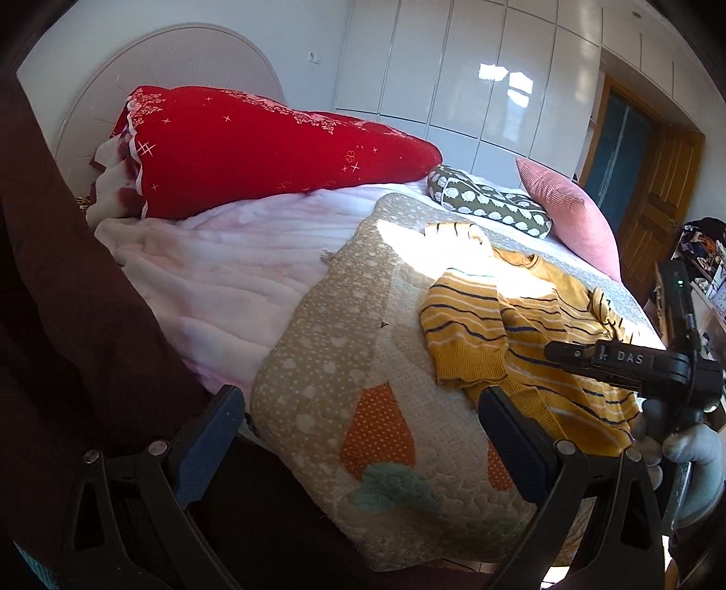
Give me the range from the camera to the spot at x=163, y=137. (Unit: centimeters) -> 38.3 cm
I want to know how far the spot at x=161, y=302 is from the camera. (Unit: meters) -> 0.284 m
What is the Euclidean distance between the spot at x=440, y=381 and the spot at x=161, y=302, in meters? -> 0.341 m
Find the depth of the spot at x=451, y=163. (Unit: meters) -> 2.050 m
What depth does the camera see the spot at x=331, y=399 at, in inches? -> 9.9 in
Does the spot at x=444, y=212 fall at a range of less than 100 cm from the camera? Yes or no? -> yes
